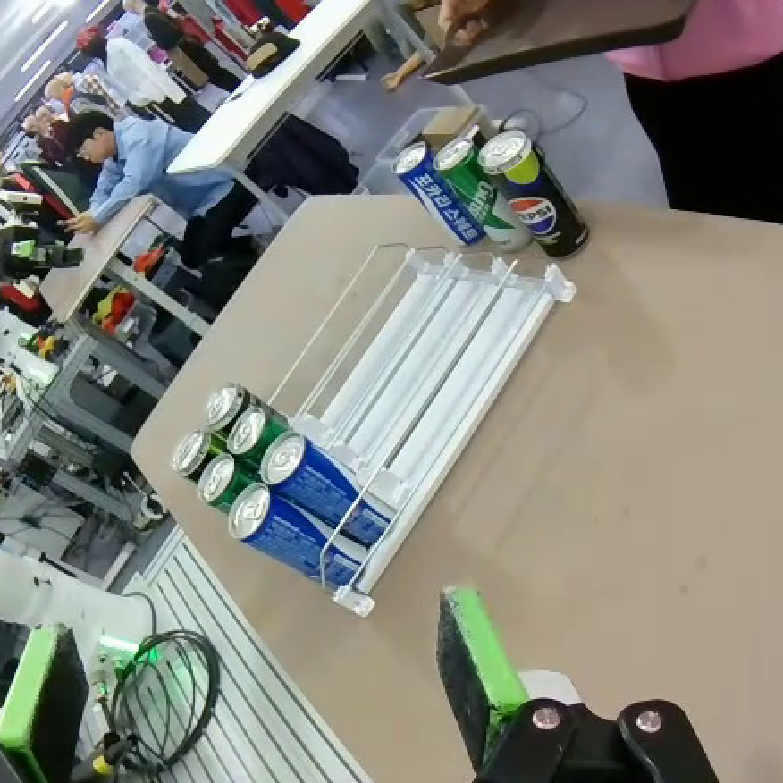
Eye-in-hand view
Query: A cursor meant for the blue can at <415, 170> was placed on the Pepsi can at <263, 519> by mistake. Which direction, as seen in this photo, corrects it: left or right?
Result: Right.
Query: If you were moving the Pepsi can at <263, 519> instead, would you move it left or right, as the camera sees it, to put it dead centre?
Result: Right.
Query: If a scanner read this picture from top to bottom, which of the green can at <454, 161> or the Pepsi can at <263, 519> would get scanned first?
Result: The green can.
